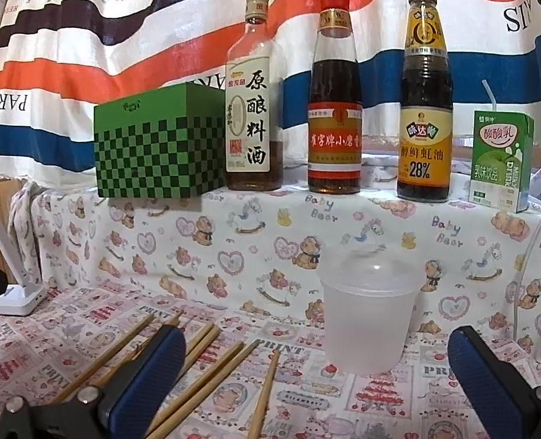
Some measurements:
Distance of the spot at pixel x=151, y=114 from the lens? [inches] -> Approximately 13.2 in
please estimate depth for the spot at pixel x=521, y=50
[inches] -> Approximately 9.4 in
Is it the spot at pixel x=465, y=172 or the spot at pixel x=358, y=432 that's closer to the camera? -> The spot at pixel x=358, y=432
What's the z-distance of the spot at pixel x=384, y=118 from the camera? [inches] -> Approximately 12.9 in
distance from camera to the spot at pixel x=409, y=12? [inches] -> Approximately 10.4 in
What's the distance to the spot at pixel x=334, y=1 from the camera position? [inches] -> Approximately 11.6 in
